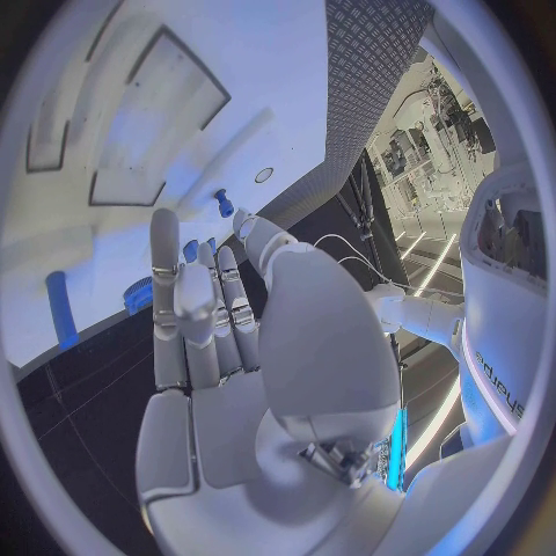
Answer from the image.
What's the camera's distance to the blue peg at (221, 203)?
Its depth is about 0.131 m.
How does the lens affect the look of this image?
The view is strongly curved like a fisheye, with dark corners around a circular rim.
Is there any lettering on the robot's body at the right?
Yes, dark lettering.
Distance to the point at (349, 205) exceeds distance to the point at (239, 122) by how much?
Looks like 0.541 m.
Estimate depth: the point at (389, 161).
Approximately 2.448 m.
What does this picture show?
A wide-angle wrist view of a pale robotic hand in front of a white surface with dark outlines and several blue objects, with a robot body and a bright room to the right.
